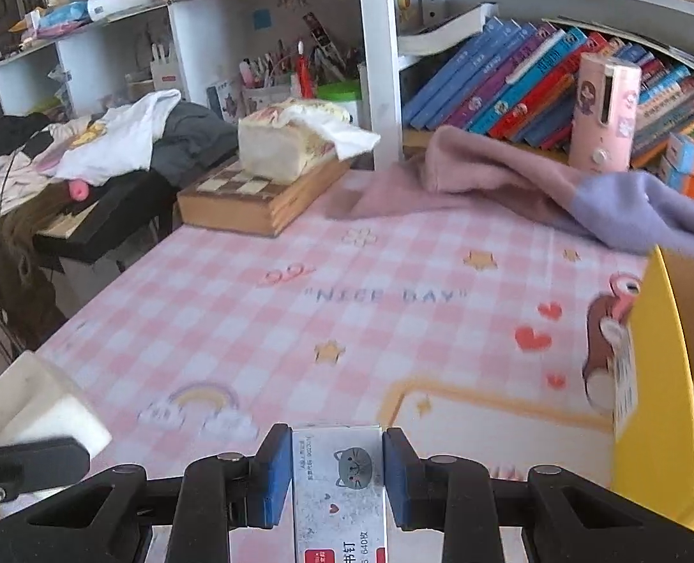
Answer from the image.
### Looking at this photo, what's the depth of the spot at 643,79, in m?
It's 0.520 metres away.

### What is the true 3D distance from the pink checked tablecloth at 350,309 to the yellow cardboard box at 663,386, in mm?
I'd say 286 millimetres.

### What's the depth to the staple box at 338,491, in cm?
Roughly 12.6 centimetres from the viewpoint.

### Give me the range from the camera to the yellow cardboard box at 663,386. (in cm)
I'd estimate 22.9 centimetres.

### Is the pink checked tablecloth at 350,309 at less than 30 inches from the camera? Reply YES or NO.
YES

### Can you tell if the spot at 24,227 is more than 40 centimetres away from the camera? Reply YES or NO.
YES

